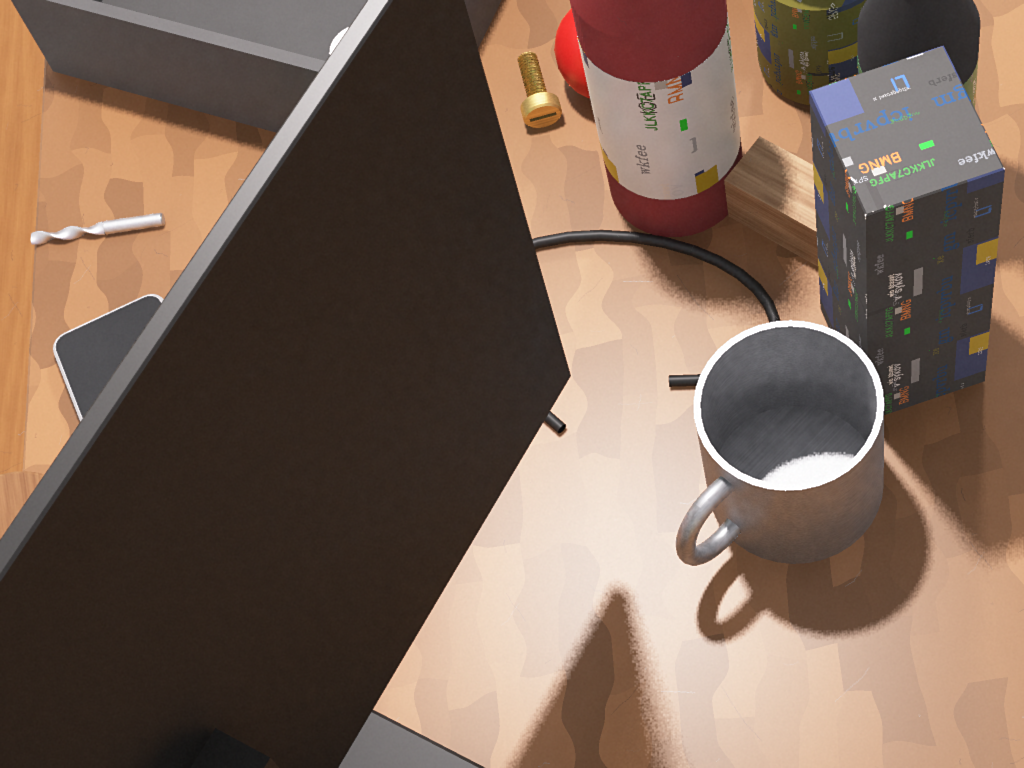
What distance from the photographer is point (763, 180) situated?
114.5cm

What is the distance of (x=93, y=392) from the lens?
1.184m

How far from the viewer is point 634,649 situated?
1.077 meters

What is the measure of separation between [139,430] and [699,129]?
506 mm

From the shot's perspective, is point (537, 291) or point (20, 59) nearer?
point (537, 291)

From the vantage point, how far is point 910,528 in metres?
1.083

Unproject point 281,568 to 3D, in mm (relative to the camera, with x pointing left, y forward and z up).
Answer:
(86, 792, -69)

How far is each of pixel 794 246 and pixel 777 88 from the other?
103 mm

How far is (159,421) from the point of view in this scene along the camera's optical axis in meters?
0.667

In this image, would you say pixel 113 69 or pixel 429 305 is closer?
pixel 429 305

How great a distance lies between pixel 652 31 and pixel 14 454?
3.517ft

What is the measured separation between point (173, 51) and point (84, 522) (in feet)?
2.010

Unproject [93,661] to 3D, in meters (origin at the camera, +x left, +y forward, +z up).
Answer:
(0.136, 0.691, -0.090)

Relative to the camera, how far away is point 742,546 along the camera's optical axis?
1090 mm

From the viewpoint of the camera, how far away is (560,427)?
1.139 meters

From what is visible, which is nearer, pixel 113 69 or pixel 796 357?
pixel 796 357

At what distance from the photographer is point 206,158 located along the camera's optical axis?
4.114 ft

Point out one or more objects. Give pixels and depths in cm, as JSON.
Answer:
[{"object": "bolt", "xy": [537, 99], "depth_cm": 120.9}]
